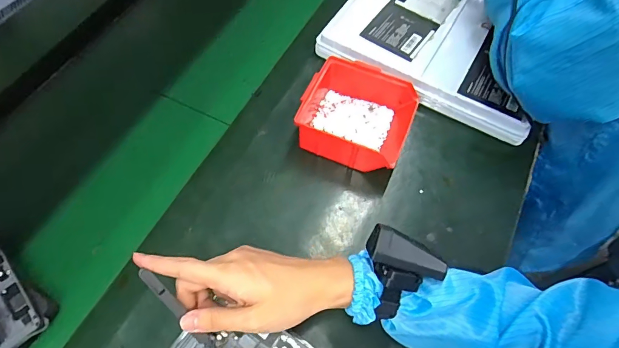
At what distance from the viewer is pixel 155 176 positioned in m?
0.517

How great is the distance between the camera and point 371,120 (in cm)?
53.1

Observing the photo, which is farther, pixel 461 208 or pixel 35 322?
pixel 461 208

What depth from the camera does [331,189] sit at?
19.57 inches

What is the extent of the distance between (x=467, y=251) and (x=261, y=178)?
0.271 meters

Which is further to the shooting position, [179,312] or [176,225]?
[176,225]

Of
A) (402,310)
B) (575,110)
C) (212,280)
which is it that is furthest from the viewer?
(575,110)

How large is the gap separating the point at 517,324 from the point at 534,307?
22 millimetres

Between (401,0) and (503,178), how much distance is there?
1.128ft

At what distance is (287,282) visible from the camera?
323 millimetres

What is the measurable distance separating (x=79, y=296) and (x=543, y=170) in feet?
2.297

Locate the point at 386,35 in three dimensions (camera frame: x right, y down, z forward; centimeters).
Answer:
(12.0, -21.8, 59.8)

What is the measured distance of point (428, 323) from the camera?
35.3 cm

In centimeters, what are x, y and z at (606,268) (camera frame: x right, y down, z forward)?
(62.8, 19.9, 81.0)

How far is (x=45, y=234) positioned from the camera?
1.502ft

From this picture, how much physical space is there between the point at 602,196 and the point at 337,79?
476 millimetres

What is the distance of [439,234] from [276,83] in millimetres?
318

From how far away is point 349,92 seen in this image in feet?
1.826

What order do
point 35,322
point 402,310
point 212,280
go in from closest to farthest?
point 212,280, point 402,310, point 35,322

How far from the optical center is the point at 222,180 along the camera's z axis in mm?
485

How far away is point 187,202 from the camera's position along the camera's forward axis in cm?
47.1

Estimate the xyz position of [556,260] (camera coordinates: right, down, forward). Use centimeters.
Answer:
(49.4, 17.3, 76.7)

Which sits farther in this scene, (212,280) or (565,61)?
(565,61)
